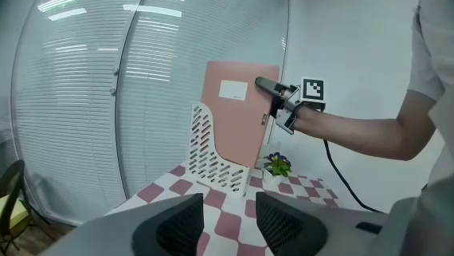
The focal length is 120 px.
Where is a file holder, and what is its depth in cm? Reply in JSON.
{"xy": [207, 155], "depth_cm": 42.9}
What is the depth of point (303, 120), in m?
0.29
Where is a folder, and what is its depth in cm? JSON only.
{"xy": [240, 120], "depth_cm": 36.9}
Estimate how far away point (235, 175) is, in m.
0.40
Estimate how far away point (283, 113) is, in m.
0.31
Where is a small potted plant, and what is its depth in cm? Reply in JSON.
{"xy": [278, 165], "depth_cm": 45.9}
